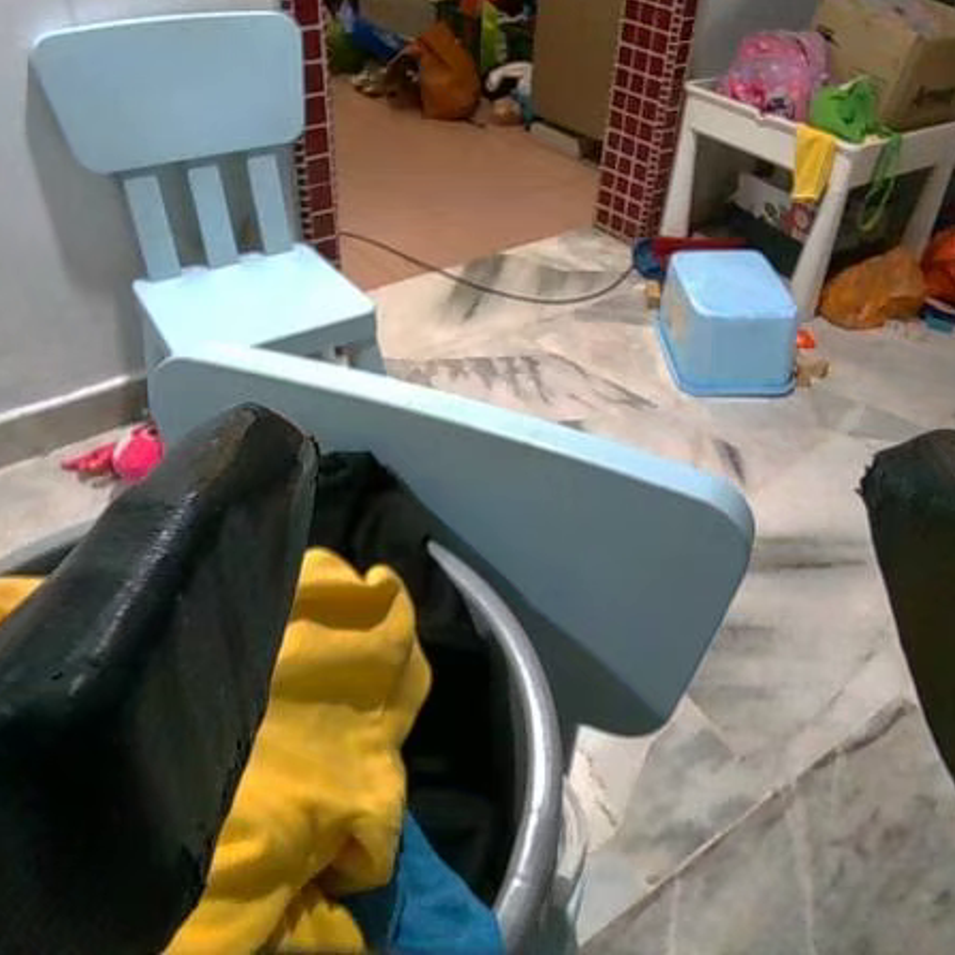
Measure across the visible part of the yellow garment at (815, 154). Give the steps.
True size ≈ 13.7 cm
Opposite edges: (812, 200), (817, 128)
Apparent size = sqrt((817 - 812)^2 + (200 - 128)^2) = 72 px
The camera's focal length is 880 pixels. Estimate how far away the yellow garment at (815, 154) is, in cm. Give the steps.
Depth = focal length * true size / apparent size = 880 * 13.7 / 72 = 167.4 cm
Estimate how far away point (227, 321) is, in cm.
121.8
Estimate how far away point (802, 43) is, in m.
1.766
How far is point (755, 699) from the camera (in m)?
1.107
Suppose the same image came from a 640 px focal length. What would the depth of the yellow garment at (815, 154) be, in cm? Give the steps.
Depth = focal length * true size / apparent size = 640 * 13.7 / 72 = 121.8 cm
